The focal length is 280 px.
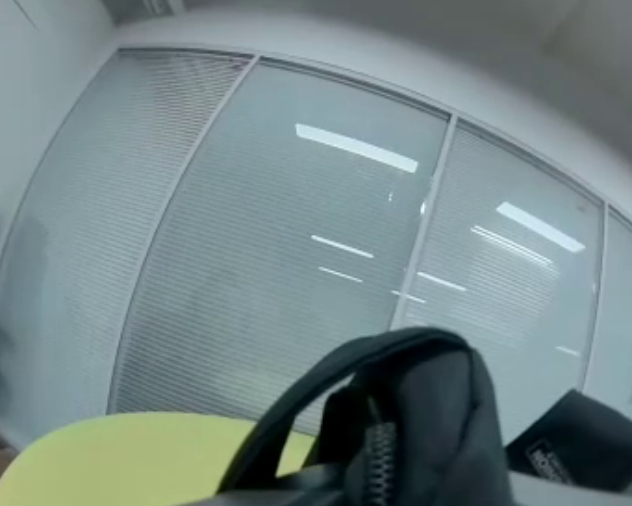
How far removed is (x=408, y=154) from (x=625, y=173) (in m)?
1.789

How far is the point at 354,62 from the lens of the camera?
1529mm

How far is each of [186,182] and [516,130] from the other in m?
1.791

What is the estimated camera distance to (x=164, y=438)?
25.68 inches

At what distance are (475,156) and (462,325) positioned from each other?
0.907 meters

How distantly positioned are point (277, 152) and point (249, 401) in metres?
1.084

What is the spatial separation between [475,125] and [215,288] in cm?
154.0

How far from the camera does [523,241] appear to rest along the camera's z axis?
117.6 cm

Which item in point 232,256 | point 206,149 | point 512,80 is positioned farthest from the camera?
point 512,80

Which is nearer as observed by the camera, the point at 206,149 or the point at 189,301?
the point at 189,301

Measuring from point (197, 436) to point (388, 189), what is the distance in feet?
3.957

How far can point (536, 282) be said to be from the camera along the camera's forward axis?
1.110m

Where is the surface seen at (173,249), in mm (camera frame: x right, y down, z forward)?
(-615, -31, 1216)

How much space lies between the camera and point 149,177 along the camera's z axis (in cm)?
133.7

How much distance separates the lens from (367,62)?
152.9cm

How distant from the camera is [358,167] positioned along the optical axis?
1.305m

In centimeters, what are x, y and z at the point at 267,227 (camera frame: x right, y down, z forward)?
(-20.3, -11.1, 122.8)

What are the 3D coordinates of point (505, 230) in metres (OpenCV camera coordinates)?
(0.917, -0.149, 1.196)

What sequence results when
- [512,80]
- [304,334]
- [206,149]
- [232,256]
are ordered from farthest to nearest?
[512,80]
[206,149]
[232,256]
[304,334]

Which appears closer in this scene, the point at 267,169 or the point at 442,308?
the point at 442,308

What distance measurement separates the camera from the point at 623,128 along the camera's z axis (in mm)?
1435

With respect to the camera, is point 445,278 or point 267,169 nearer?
point 445,278

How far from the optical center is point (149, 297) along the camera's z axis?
1.157m
